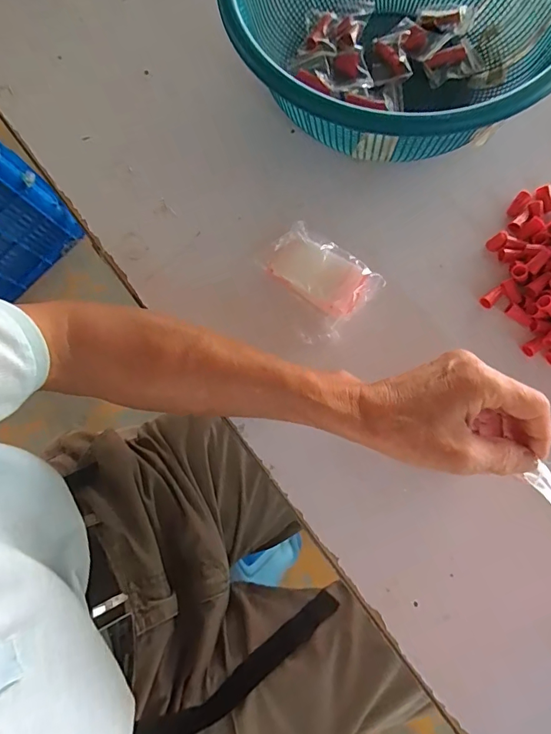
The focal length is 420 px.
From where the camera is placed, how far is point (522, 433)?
0.928 ft

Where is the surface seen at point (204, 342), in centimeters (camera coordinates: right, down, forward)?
(-5.1, -2.0, 31.4)

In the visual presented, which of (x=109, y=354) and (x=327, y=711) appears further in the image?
(x=327, y=711)

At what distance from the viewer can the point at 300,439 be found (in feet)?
1.18

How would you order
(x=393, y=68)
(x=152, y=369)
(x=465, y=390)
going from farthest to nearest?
(x=393, y=68), (x=152, y=369), (x=465, y=390)

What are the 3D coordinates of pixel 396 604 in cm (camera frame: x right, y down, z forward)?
(9.2, 17.6, 33.0)

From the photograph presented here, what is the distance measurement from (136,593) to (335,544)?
19.1 centimetres

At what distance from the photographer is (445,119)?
26.9cm

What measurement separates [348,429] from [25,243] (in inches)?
48.34

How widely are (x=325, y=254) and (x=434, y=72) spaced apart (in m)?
0.23

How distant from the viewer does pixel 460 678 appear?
1.054 ft

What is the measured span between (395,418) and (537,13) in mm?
395

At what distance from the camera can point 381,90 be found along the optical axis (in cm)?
38.7

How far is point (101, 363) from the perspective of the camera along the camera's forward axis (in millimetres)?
309

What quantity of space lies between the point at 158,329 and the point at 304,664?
354mm

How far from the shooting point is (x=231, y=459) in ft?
1.56

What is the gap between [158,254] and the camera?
0.40m

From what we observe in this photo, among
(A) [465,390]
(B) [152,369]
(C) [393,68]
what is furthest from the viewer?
(C) [393,68]

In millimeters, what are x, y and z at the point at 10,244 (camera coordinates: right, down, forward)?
(-711, -338, 1156)

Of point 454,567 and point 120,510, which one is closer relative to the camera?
point 454,567

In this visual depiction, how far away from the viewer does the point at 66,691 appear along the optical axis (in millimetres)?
285

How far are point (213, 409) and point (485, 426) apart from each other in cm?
20.3

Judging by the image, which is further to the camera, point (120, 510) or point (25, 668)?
point (120, 510)
